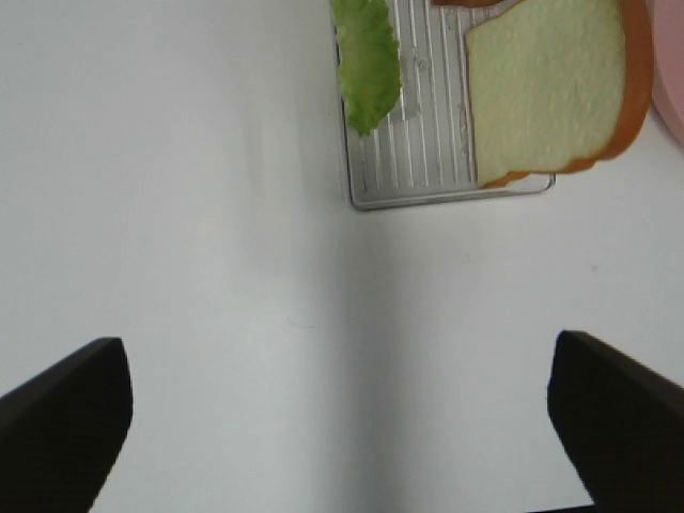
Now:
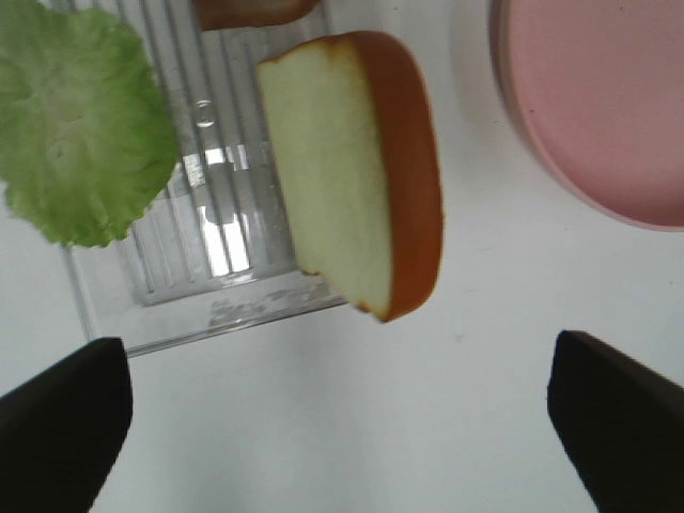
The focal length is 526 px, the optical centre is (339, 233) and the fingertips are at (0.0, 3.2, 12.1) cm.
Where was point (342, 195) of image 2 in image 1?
[565, 81]
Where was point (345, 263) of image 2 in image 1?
[560, 136]
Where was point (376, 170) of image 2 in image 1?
[614, 38]
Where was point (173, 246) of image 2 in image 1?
[385, 160]
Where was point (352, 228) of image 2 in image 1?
[577, 101]
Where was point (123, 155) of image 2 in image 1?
[368, 83]
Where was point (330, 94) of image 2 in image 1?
[565, 10]
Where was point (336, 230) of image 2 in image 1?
[552, 115]
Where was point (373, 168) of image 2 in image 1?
[611, 38]
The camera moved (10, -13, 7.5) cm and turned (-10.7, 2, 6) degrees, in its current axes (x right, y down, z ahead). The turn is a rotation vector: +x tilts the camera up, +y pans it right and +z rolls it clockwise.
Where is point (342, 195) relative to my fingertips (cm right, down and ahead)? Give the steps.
Match in image 1: (565, 81)
Lens distortion: small
Corrected for the turn = (565, 81) rotated by (10.7, -2, -6) degrees = (537, -54)
Shift in y = -54 - 195 = -249 px
Pixels from centre = -54 - 233 = -287 px
Depth = (focal length × move down - pixels from centre × move ahead) / shift = (526 × (-13) - (-287) × 7.5) / (-249) = (-6838 - (-2152.5)) / (-249) = -4685.5 / (-249) = 18.8 cm
Right of the camera = (x - centre x) × depth / focal length = (342 - 339) × 18.8 / 526 = 0.1 cm
Down from the camera = (y - centre y) × depth / focal length = (195 - 233) × 18.8 / 526 = -1.4 cm
From the fingertips = (right, down, depth) - fingertips = (0.1, -1.4, 18.8) - (0.0, 3.2, 12.1) = (0.1, -4.6, 6.7) cm
Between the fingers? no
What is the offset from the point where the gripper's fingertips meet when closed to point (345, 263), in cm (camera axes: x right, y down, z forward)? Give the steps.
Match in image 1: (560, 136)
Lens distortion: small
Corrected for the turn = (560, 136) rotated by (10.7, -2, -6) degrees = (534, 9)
Shift in y = 9 - 263 = -254 px
Pixels from centre = 9 - 233 = -224 px
Depth = (focal length × move down - pixels from centre × move ahead) / shift = (526 × (-13) - (-224) × 7.5) / (-254) = (-6838 - (-1680)) / (-254) = -5158 / (-254) = 20.3 cm
Right of the camera = (x - centre x) × depth / focal length = (345 - 339) × 20.3 / 526 = 0.2 cm
Down from the camera = (y - centre y) × depth / focal length = (263 - 233) × 20.3 / 526 = 1.2 cm
From the fingertips = (right, down, depth) - fingertips = (0.2, 1.2, 20.3) - (0.0, 3.2, 12.1) = (0.2, -2.0, 8.2) cm
Between the fingers? no
